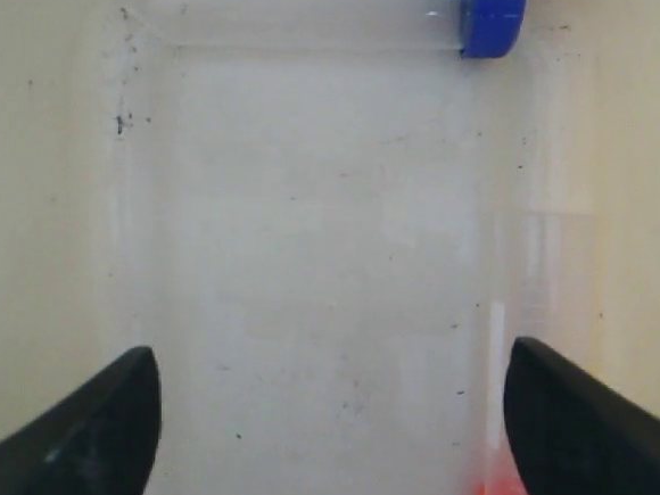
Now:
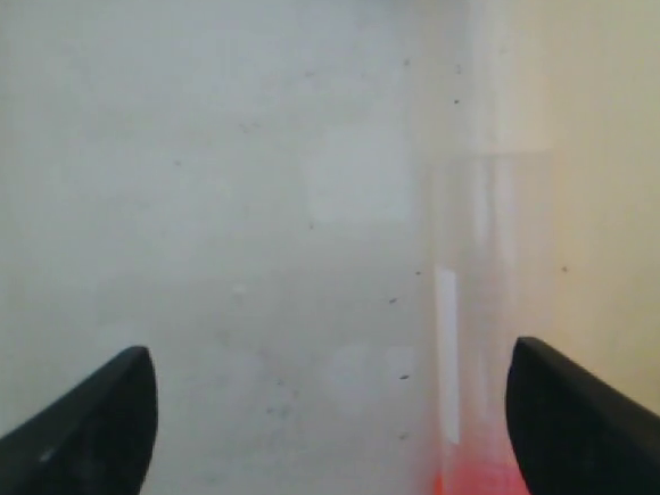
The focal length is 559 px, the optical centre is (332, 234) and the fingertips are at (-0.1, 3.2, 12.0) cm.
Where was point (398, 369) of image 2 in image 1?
[455, 385]
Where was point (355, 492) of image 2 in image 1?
[411, 487]
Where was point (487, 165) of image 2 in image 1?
[540, 220]
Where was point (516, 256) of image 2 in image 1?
[557, 297]
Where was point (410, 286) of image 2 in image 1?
[470, 315]
